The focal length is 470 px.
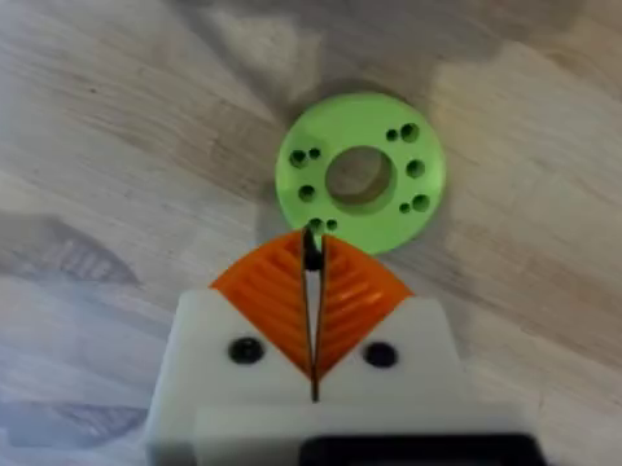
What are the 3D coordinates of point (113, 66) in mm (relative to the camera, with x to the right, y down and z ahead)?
(-101, -86, 241)

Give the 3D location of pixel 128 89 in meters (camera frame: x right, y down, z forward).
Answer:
(-0.095, -0.075, 0.245)

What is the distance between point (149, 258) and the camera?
0.287m

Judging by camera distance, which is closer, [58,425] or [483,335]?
[483,335]

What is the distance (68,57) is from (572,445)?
0.416 meters

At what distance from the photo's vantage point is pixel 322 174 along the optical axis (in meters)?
0.246

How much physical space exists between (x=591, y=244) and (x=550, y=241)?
0.99 inches

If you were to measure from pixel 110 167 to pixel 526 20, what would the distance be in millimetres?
231

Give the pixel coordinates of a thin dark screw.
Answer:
[312,246]

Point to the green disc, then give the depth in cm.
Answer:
(362, 118), 23.4 cm

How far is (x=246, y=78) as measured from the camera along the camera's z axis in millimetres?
244

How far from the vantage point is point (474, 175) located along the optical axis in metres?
0.268

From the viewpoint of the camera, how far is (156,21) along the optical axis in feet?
0.761

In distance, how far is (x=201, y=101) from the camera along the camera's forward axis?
0.816 feet

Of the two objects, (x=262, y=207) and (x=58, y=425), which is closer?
(x=262, y=207)

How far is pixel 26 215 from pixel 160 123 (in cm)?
10.0

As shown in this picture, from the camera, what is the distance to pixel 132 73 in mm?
242

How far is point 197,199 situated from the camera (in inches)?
10.70
